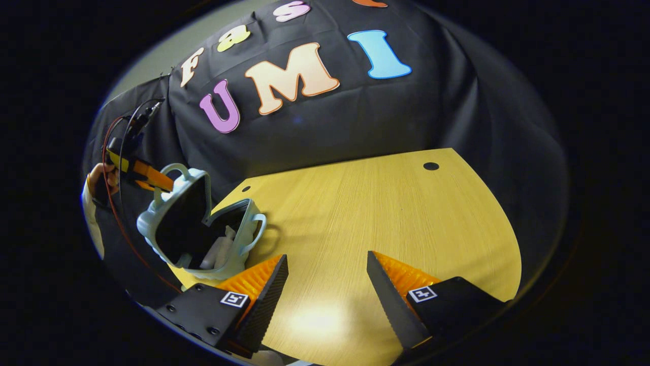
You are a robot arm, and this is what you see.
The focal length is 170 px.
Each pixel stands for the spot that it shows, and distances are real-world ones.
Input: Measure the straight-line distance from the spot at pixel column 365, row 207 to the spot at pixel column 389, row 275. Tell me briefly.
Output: 12.9 in or so.
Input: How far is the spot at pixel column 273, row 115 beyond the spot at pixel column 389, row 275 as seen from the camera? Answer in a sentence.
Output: The spot at pixel column 273, row 115 sits 20.7 in further back.
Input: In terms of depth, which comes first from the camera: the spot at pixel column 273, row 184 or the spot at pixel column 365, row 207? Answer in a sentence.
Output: It's the spot at pixel column 365, row 207.
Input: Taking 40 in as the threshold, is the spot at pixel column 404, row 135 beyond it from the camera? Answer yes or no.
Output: no
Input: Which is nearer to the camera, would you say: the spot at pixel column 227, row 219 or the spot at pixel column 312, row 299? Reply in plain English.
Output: The spot at pixel column 312, row 299, by the look of it.
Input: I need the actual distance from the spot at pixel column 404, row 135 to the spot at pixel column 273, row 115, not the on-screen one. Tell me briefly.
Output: approx 22.1 in
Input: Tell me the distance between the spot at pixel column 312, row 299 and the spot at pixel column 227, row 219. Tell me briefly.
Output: Around 18.0 in, point to point.
